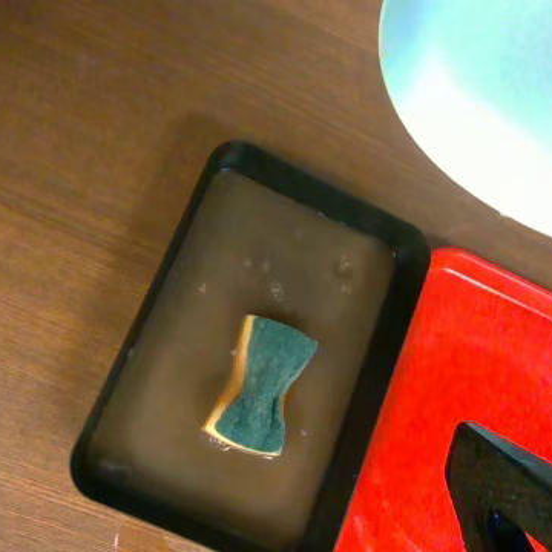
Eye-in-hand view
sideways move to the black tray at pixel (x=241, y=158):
right: 2.7 centimetres
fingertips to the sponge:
27.8 centimetres
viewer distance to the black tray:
39.5 centimetres
